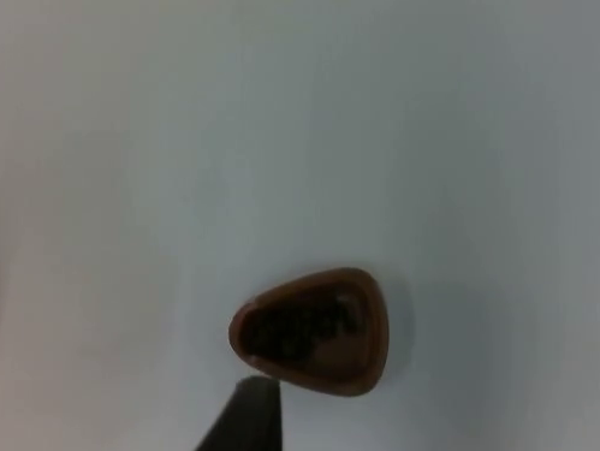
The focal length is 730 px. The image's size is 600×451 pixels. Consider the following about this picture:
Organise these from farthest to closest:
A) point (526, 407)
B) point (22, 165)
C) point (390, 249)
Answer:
point (22, 165), point (390, 249), point (526, 407)

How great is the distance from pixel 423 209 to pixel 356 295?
0.243ft

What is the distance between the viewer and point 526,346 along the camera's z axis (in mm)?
444

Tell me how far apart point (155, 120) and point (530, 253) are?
267 mm

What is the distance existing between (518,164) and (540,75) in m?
0.067

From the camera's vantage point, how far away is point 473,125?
1.606 ft

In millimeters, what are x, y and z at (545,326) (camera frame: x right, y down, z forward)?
(149, 62, 446)

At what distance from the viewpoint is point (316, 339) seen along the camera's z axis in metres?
0.457

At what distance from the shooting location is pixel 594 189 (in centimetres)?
46.8

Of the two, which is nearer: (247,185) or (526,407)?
(526,407)

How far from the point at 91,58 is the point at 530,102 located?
30.9cm

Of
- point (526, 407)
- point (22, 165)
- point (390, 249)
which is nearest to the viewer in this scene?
point (526, 407)

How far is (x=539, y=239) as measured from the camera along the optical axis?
46.2 cm

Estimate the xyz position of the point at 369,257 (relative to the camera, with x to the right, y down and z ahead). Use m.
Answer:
(0.045, 0.021, 0.470)

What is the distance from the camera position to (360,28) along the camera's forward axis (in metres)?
0.520

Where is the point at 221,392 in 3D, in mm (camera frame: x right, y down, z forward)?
(-48, 104, 454)

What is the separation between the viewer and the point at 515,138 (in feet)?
1.587

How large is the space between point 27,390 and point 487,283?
29.7 centimetres

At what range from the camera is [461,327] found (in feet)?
1.480

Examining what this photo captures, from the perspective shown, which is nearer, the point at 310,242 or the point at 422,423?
the point at 422,423

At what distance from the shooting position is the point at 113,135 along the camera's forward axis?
51.4 cm

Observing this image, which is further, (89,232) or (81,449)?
(89,232)

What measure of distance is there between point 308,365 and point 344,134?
0.157 metres
